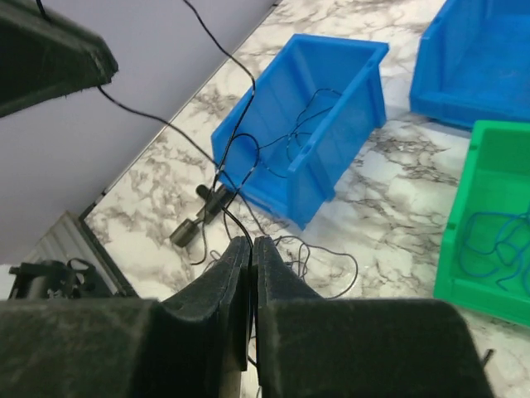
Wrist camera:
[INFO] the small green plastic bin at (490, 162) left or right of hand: Right.
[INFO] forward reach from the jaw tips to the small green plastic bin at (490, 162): 182mm.
